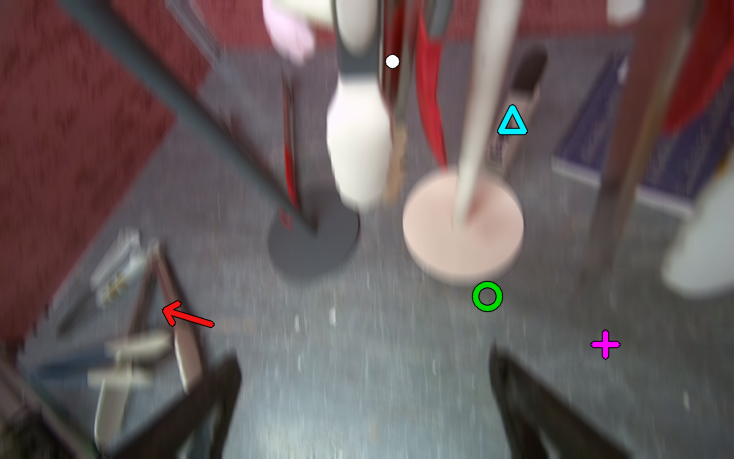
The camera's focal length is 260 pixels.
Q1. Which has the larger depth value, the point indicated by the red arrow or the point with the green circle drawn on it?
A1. It would be the point indicated by the red arrow.

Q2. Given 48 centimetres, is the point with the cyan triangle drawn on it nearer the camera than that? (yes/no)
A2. yes

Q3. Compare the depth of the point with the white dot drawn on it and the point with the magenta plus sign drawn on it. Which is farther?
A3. The point with the magenta plus sign drawn on it is the more distant one.

